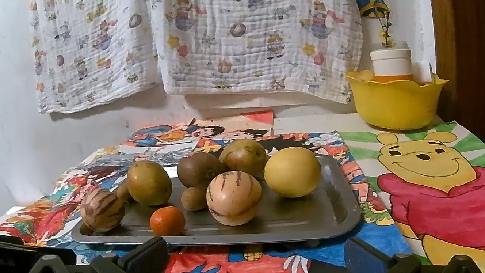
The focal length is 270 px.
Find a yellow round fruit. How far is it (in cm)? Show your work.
Position in the image: (292, 171)
Opposite edges: (263, 172), (321, 172)
Apparent size = 321 - 263 = 58 px
Actual size: about 6.1 cm
Depth = focal length * actual size / apparent size = 270 * 6.1 / 58 = 28.4 cm
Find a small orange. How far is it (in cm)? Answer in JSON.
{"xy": [167, 221], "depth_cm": 24.1}
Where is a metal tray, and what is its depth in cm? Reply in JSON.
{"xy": [340, 210], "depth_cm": 24.6}
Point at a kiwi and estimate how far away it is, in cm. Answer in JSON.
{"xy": [201, 167], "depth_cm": 32.2}
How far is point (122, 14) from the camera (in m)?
0.556
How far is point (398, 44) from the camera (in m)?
0.412
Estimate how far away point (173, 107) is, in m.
0.675
